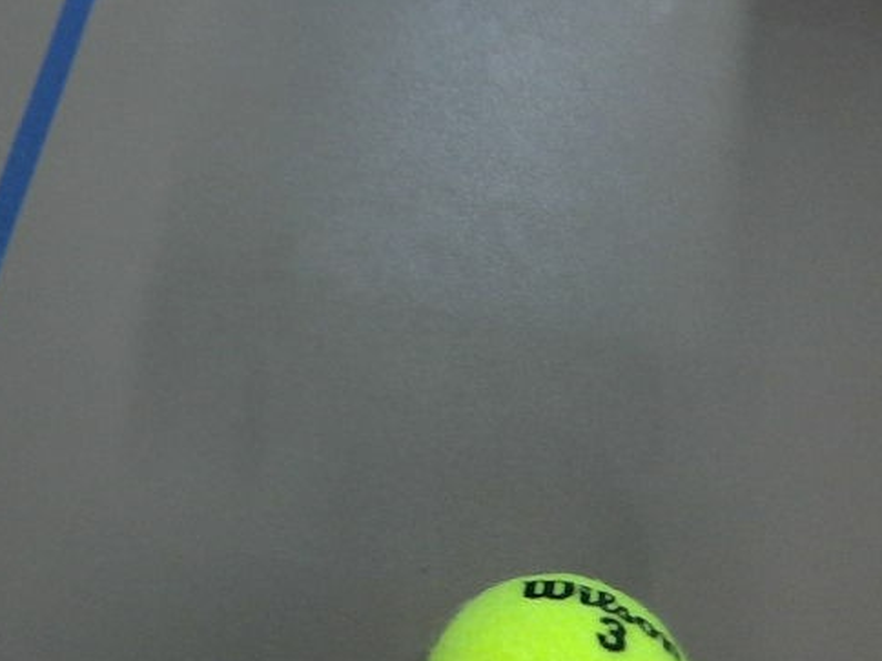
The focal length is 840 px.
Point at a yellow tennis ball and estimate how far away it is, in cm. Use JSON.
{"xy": [551, 641], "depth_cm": 17.4}
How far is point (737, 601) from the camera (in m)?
0.226
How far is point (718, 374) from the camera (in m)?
0.245
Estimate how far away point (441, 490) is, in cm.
23.1
